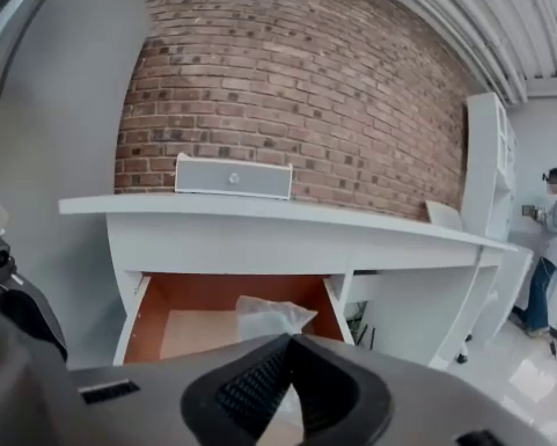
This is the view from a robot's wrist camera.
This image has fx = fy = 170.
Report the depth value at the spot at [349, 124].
approx. 0.759 m
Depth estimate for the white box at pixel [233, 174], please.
approx. 0.356 m
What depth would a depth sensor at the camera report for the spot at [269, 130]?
approx. 0.698 m
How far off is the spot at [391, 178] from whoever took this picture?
approx. 0.857 m
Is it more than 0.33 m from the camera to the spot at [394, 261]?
no
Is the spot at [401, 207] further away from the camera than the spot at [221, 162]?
yes
